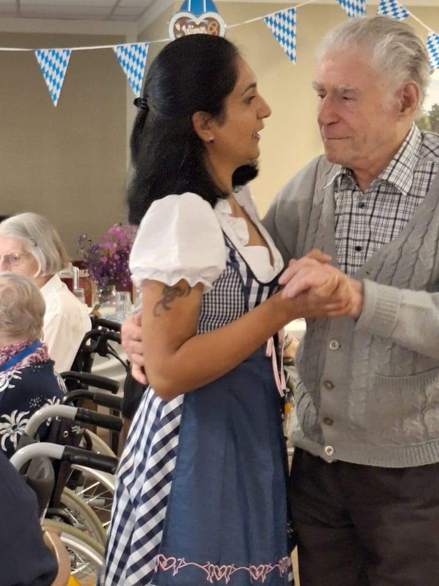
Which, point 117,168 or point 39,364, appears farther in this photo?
point 117,168

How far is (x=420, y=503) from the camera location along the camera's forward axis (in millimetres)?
1775

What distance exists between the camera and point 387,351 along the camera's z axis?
5.82 feet

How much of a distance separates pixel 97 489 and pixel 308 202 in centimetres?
278

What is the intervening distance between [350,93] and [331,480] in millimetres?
662

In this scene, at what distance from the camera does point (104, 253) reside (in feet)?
20.5

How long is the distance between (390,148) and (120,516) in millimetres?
779

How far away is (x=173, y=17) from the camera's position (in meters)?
6.49

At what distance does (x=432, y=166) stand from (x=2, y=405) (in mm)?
1470

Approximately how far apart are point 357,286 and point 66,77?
9111 mm

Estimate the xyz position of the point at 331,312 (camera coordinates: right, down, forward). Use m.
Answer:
(0.17, 0.03, 1.62)

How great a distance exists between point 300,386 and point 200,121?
52cm

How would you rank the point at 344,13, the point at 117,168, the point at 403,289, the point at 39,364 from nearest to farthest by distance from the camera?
the point at 403,289, the point at 39,364, the point at 344,13, the point at 117,168

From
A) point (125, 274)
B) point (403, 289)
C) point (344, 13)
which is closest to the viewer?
point (403, 289)

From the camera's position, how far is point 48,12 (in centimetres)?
952

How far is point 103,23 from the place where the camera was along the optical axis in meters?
10.2

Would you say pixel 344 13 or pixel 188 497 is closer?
pixel 188 497

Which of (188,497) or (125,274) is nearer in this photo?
(188,497)

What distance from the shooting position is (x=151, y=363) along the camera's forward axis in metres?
1.69

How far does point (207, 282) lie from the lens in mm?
1670

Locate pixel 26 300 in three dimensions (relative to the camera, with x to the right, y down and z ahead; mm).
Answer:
(-550, 22, 3057)

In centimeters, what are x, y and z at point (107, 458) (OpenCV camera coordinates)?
(-23, 34, 221)

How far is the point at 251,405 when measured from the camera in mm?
1770
